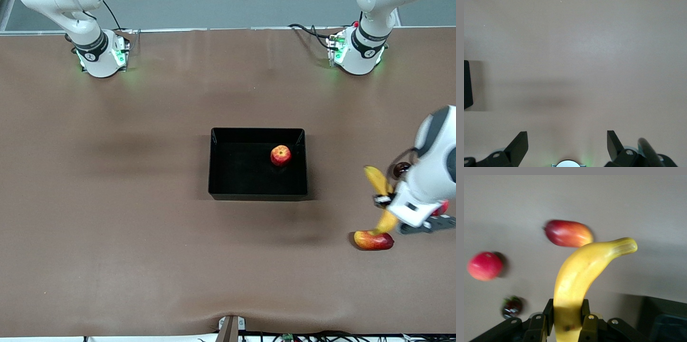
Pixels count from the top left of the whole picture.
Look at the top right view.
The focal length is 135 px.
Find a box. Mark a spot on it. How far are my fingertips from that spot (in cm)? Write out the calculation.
Where the fingertips would meet: at (567, 133), depth ≈ 16.4 cm
Box: at (466, 83), depth ≈ 62.0 cm
Ahead = object depth - fingertip depth = 62.0 - 16.4 = 45.6 cm
Right of the fingertips ≈ -49.7 cm
Down from the fingertips ≈ -6.1 cm
Straight-line distance = √(ahead² + right² + down²) = √(45.6² + (-49.7)² + (-6.1)²) = 67.7 cm
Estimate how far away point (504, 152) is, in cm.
11.1
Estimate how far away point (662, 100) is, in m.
0.665
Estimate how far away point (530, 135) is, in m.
0.703
